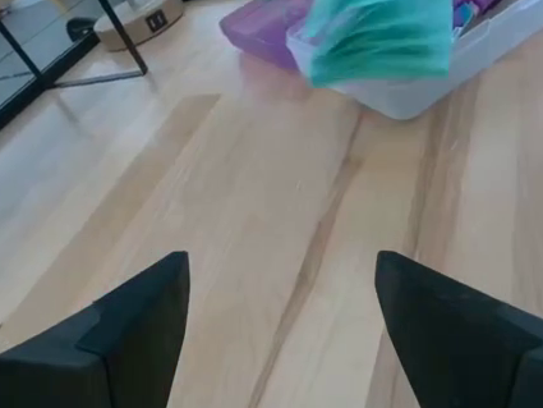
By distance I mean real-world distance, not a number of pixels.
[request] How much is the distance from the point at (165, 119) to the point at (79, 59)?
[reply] 35.7cm.
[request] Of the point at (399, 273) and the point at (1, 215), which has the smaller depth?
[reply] The point at (399, 273).
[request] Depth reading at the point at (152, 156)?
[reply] 34.5cm.
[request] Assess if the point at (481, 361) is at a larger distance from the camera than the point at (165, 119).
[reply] No.
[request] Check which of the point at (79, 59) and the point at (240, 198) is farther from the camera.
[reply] The point at (79, 59).
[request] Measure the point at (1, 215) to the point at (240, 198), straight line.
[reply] 24.4cm.
